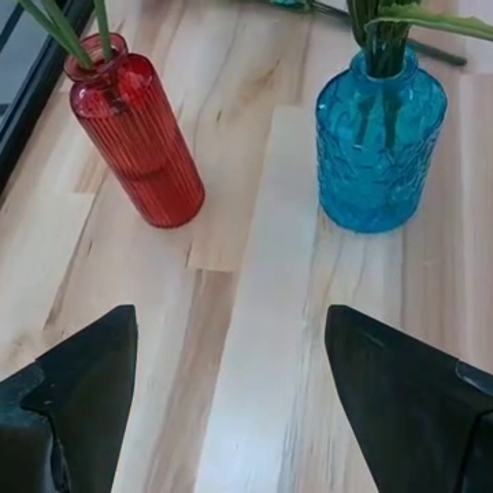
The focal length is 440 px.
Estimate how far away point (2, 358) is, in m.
0.314
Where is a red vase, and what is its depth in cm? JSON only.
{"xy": [138, 138], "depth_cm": 25.6}
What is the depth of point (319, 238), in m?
0.292
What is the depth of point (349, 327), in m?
0.091
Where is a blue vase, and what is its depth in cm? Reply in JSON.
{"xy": [378, 129], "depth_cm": 21.7}
